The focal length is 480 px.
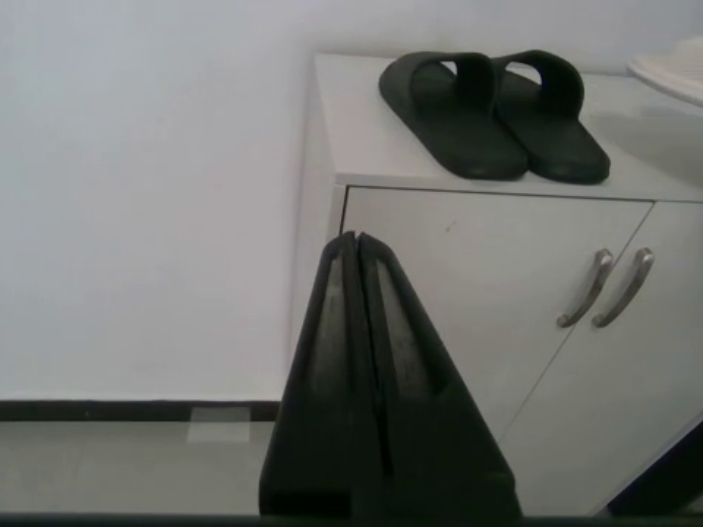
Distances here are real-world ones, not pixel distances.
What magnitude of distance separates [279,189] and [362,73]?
0.645ft

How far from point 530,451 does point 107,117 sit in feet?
2.124

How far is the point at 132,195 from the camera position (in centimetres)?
58.8

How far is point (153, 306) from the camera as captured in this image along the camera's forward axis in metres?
0.704

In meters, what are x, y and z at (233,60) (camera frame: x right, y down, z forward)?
(-0.129, -0.222, 0.512)

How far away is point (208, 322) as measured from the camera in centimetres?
74.0

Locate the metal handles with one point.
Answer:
[595, 289]

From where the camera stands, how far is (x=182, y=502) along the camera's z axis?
2.571 feet

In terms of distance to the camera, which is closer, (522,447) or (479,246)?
(479,246)

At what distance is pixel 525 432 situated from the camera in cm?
57.1

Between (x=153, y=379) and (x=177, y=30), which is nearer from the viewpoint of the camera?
(x=177, y=30)

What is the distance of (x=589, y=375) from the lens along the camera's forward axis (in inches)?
19.85

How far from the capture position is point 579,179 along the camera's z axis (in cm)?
33.9

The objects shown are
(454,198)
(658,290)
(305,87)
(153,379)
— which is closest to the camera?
(454,198)

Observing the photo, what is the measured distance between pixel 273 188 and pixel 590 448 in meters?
0.521

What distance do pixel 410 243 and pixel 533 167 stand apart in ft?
0.328

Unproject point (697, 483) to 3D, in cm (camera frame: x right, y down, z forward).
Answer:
(51.5, 32.9, 73.6)

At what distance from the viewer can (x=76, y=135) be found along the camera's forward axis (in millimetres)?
531
